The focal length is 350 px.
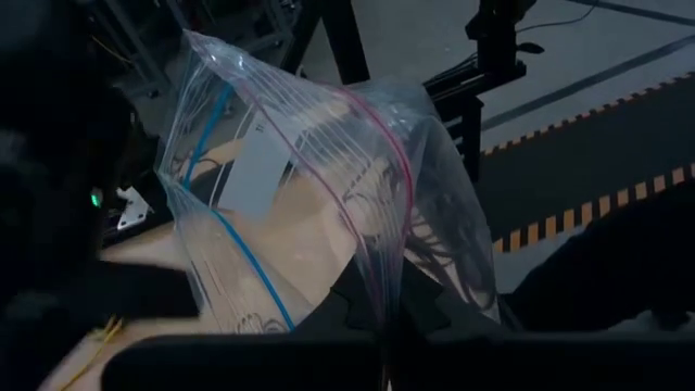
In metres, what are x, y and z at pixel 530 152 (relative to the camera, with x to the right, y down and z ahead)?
(0.724, -0.186, 1.404)

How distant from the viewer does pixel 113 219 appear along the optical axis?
59.4 cm

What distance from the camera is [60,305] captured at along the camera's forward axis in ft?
0.554

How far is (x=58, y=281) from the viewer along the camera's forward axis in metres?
0.175

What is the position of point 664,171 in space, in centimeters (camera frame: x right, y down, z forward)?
(105.3, -9.3, 116.7)

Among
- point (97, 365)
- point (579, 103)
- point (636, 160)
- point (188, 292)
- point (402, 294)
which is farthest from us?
point (579, 103)

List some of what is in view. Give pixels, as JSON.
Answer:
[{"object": "clear zip bag", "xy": [315, 206]}]

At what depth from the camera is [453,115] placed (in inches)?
23.14

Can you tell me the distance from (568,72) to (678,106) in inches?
20.24

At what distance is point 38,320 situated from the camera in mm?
169

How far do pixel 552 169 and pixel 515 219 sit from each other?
0.951 feet

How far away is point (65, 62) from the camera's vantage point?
16.0cm

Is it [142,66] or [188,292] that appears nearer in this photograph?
[188,292]

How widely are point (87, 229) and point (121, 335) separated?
312 millimetres

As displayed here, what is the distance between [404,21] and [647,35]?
4.731 ft

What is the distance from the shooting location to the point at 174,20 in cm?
242.2

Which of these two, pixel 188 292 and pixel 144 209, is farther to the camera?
pixel 144 209

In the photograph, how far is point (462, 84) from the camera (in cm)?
58.4
